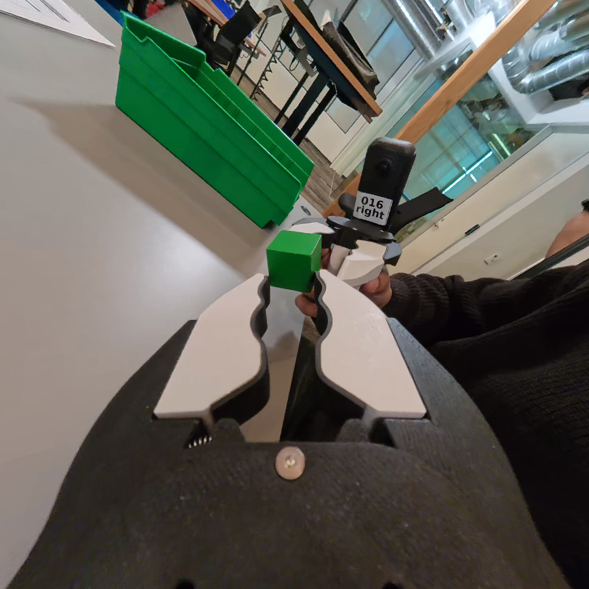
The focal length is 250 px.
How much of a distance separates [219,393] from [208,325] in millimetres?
30

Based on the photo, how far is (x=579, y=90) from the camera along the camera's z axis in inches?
110.19

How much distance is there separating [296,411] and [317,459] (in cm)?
24.0

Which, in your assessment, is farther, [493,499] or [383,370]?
[383,370]

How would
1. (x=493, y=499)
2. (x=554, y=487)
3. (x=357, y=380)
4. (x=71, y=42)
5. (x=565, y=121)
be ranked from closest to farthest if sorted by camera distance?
(x=493, y=499)
(x=357, y=380)
(x=554, y=487)
(x=71, y=42)
(x=565, y=121)

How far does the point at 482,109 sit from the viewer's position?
4.290m

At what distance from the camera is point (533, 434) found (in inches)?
7.61

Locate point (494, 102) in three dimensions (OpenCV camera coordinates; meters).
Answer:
(3.200, -3.077, 3.950)

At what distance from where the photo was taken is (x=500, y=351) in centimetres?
27.1

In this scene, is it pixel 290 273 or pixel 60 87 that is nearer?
pixel 290 273

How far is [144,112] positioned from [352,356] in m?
0.446

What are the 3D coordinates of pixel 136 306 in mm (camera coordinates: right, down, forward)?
(-128, 9, 200)

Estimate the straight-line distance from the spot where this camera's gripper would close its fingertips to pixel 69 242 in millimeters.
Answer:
186

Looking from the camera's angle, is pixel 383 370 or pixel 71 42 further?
pixel 71 42

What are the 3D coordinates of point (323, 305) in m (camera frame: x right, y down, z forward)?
(0.012, 0.005, 0.100)

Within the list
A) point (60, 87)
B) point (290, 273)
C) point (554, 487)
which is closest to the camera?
point (290, 273)

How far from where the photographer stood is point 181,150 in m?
0.368

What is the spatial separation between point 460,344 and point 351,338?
30.1cm

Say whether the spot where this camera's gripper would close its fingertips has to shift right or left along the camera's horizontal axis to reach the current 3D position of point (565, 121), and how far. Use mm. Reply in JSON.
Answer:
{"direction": "right", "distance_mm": 2978}

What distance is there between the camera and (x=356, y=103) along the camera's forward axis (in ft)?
5.060

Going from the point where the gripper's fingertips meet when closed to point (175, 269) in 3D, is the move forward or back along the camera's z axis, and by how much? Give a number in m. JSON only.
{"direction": "forward", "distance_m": 0.104}

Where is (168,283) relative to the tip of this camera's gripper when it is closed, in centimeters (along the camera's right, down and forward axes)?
(-11.8, -0.1, 8.8)

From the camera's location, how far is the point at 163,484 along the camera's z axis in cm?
4.7

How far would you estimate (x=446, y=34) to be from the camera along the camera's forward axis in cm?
398.5

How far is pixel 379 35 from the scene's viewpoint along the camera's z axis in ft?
15.972

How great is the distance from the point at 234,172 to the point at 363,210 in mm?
211

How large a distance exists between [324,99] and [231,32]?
1461 mm
